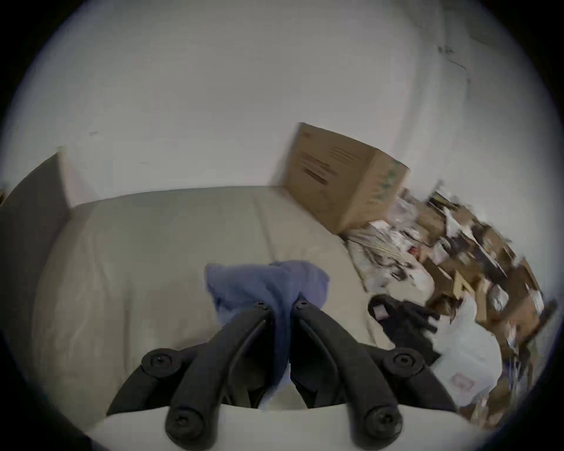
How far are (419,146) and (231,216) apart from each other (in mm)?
2279

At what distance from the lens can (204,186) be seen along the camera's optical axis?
947mm

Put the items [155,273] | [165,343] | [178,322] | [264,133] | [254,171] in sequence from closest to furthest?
[165,343] → [178,322] → [155,273] → [264,133] → [254,171]

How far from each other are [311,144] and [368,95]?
2.927 ft

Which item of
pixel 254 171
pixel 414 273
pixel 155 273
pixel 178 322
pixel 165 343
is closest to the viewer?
pixel 165 343

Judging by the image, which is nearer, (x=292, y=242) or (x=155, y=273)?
(x=155, y=273)

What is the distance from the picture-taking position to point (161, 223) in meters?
0.601

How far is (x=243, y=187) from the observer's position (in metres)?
1.098

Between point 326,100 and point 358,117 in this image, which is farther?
point 358,117

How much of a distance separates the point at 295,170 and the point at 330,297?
803 mm

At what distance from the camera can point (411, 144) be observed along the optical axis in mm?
1415

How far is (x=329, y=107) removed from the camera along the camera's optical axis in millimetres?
1021

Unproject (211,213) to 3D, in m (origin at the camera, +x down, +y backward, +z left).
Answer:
(-0.063, -0.761, 0.339)

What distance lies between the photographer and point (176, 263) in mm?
476

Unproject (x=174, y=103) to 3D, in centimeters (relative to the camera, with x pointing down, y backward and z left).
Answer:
(-61.5, -56.8, 53.5)

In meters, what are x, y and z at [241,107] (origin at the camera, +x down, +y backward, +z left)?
(-0.671, -0.769, 0.231)

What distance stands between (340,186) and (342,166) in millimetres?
100

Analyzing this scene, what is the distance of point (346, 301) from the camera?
0.540m

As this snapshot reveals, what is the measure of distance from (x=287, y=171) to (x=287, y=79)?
2.055 ft

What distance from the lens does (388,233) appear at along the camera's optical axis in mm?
887

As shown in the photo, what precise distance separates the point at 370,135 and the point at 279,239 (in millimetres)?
1503

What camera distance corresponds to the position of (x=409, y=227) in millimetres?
1225

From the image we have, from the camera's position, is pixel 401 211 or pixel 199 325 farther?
pixel 401 211
